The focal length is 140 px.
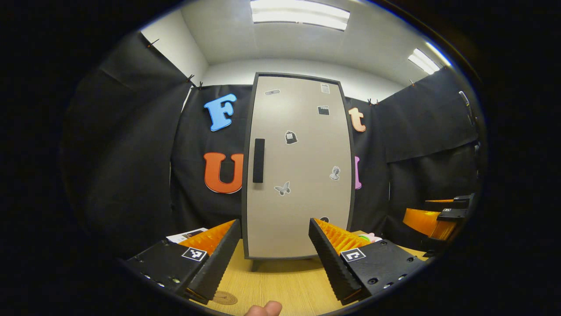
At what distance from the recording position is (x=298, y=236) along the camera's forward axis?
0.402 meters

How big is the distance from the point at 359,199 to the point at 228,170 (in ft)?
3.107

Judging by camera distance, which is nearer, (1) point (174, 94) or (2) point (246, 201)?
(2) point (246, 201)

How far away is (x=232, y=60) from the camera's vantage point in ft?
5.025

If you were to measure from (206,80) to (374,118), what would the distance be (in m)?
2.017

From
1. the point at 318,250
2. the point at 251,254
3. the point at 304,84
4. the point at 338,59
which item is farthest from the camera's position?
the point at 338,59

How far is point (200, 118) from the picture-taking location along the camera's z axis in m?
0.924

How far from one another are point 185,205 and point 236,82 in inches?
56.86

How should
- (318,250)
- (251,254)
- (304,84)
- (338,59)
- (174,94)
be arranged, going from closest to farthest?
(318,250), (251,254), (304,84), (174,94), (338,59)

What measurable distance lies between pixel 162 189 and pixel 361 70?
2735 mm

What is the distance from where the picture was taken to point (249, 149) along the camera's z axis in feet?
1.454

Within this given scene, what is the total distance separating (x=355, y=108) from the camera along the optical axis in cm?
107.8

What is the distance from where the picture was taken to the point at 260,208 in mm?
409

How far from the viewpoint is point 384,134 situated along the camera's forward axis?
99.1 cm

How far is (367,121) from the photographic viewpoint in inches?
41.58

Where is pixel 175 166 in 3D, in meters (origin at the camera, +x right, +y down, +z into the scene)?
(-0.701, 0.053, 0.758)

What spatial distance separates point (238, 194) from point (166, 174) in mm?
522

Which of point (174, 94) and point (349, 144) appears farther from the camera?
point (174, 94)

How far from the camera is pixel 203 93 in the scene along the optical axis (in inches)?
39.17

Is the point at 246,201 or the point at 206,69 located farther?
the point at 206,69

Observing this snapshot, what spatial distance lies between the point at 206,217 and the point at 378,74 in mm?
2806

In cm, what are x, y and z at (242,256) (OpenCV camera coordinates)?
(-18.5, 55.1, 52.7)

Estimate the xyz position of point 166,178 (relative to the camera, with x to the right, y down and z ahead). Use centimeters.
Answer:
(-74.7, 14.8, 70.1)
